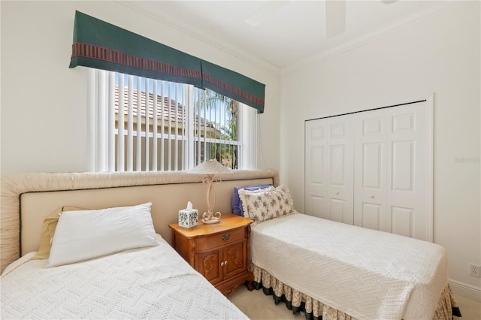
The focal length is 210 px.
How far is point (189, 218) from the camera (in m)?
1.915
